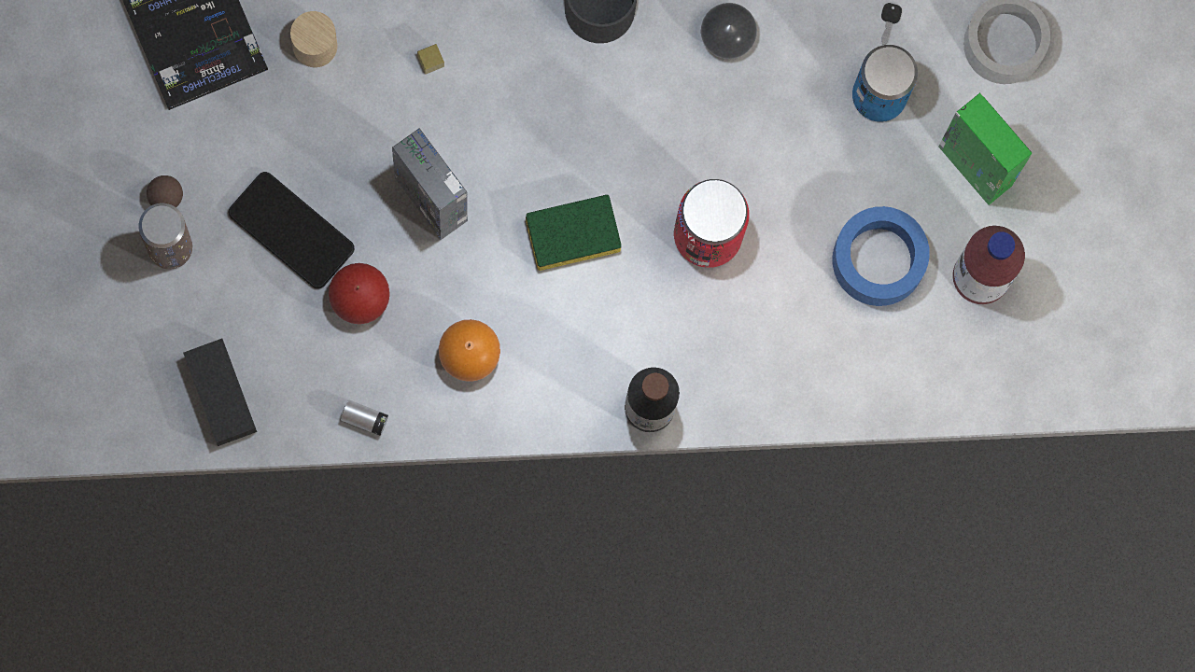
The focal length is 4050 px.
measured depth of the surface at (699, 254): 471 cm
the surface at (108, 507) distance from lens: 560 cm
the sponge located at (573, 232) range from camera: 476 cm
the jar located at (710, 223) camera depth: 465 cm
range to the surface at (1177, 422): 477 cm
